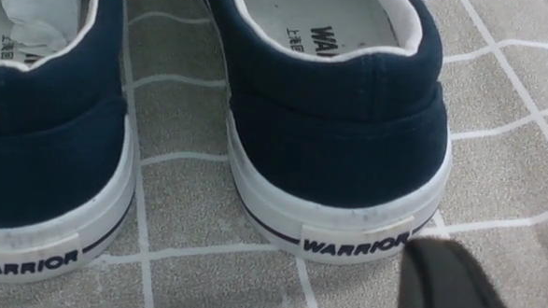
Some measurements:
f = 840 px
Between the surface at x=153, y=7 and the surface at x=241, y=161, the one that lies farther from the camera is the surface at x=153, y=7.
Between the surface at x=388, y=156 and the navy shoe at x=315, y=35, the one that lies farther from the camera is the navy shoe at x=315, y=35.
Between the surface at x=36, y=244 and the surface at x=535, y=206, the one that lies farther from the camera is the surface at x=535, y=206.
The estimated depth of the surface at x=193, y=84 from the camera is 34 cm.
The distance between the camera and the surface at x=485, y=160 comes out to 33 cm.
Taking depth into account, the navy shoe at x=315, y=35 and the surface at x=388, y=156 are 6 cm apart.
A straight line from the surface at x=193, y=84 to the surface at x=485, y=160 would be 12 cm long.
